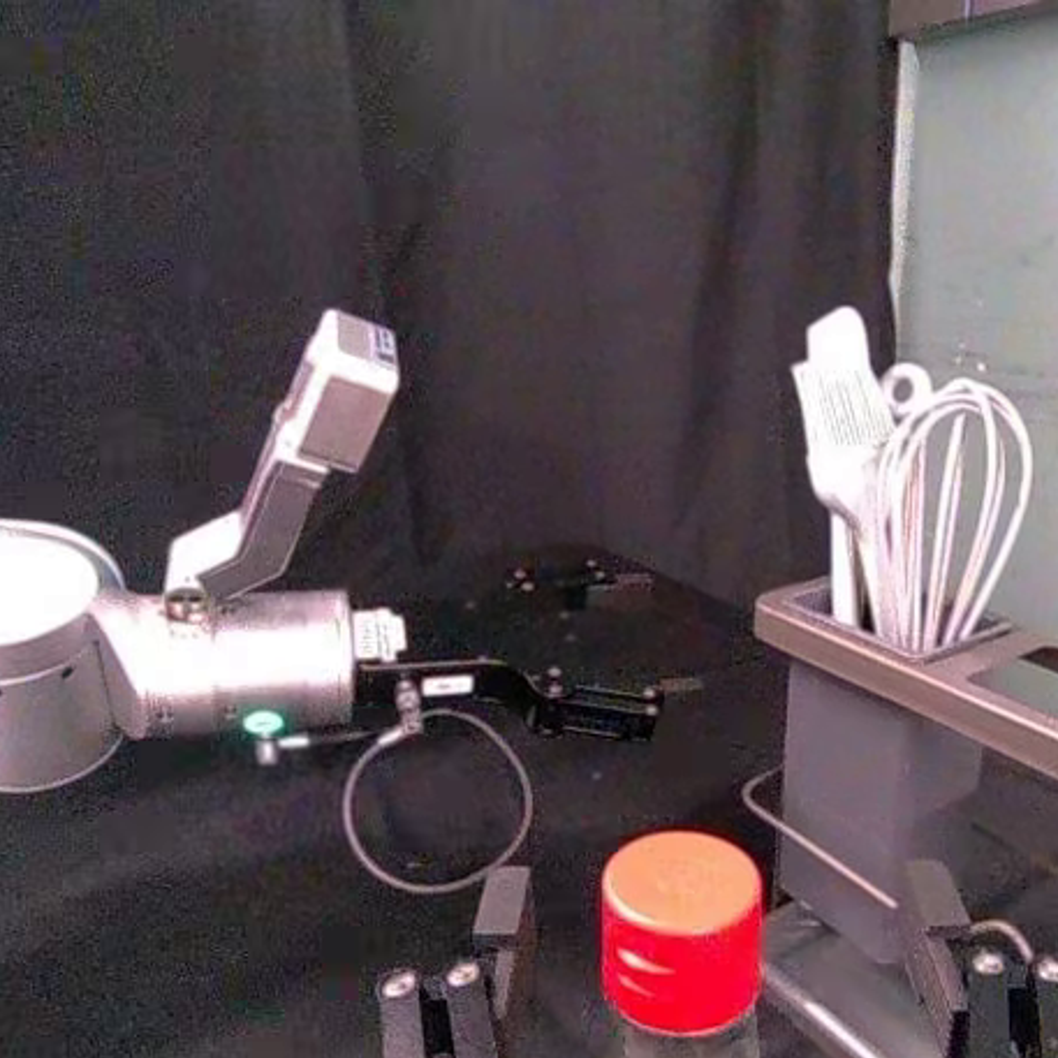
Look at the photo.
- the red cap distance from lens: 15.1cm
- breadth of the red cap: 2.9cm
